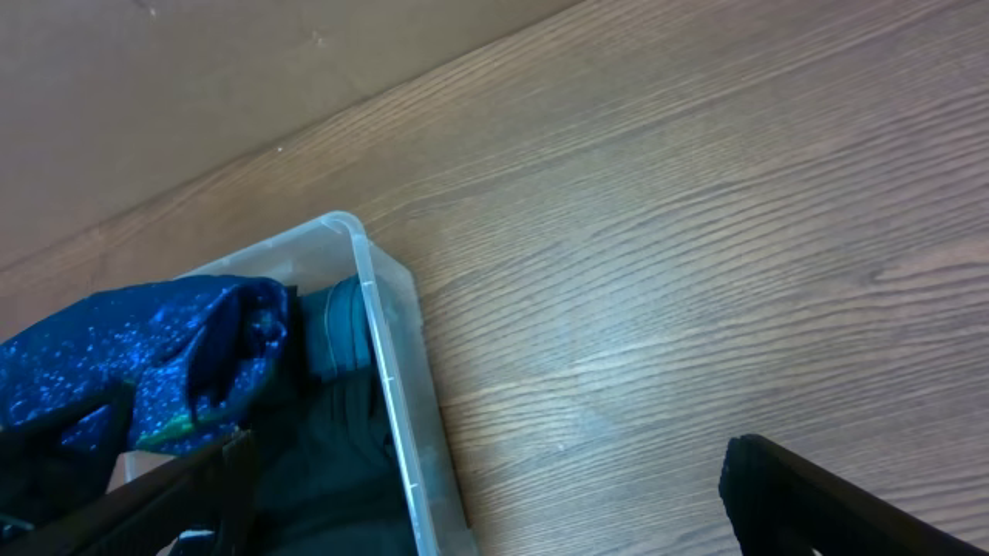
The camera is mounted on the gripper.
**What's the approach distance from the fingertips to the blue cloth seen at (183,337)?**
23.8 centimetres.

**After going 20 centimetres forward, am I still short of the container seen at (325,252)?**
Yes.

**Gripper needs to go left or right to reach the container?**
Left.

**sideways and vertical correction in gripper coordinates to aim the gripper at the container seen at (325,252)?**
Left: 15.6 centimetres, down: 10.3 centimetres.

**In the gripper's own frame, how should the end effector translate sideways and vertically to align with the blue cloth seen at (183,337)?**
Left: 22.5 centimetres, down: 12.0 centimetres.

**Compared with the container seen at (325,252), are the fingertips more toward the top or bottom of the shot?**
Bottom.

